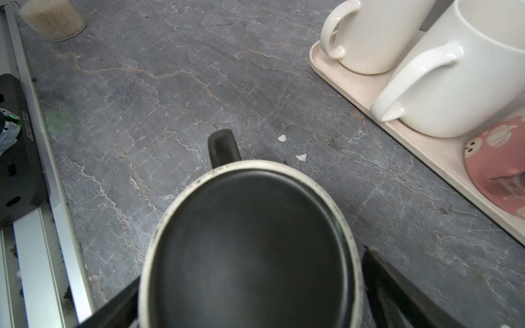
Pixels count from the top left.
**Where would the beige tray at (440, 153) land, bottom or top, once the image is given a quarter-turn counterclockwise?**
Top

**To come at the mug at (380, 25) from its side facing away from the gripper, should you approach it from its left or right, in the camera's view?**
Right

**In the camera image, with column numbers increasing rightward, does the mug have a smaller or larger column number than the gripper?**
Larger

